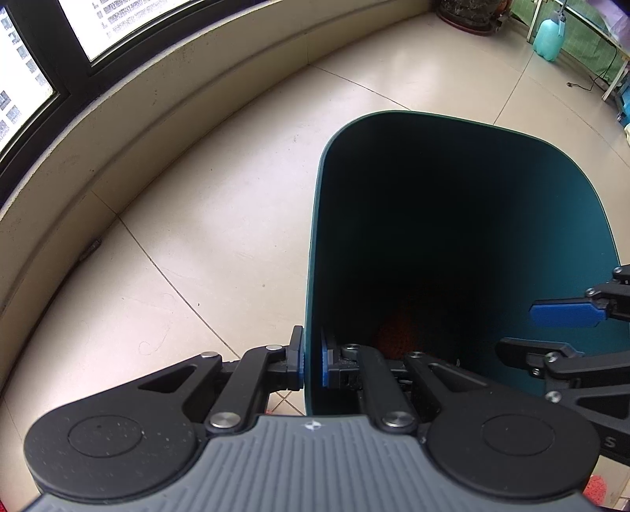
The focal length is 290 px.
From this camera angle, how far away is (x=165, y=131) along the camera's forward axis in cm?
51.3

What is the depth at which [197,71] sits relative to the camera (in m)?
0.479

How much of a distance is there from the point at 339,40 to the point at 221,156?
22.38 inches

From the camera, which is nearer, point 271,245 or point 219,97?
point 271,245

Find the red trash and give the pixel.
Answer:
(398,335)

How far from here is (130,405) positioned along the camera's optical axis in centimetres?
6.0

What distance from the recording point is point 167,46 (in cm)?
41.8

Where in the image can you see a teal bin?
(551, 236)

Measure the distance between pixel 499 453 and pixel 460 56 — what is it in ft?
3.710

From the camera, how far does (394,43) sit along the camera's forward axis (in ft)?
2.504

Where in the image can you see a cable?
[593,83]

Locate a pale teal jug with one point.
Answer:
(549,38)

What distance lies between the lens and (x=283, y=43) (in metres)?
0.598

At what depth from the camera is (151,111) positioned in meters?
0.456

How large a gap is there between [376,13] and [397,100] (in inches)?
19.66

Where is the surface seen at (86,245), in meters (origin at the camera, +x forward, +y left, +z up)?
(0.479, 0.455, 0.041)

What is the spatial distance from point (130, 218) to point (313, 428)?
57.0cm

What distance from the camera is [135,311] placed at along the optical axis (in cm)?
42.0

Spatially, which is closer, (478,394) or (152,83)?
(478,394)

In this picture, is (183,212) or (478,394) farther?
(183,212)

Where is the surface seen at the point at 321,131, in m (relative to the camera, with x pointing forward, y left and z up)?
(0.568, -0.019, 0.271)
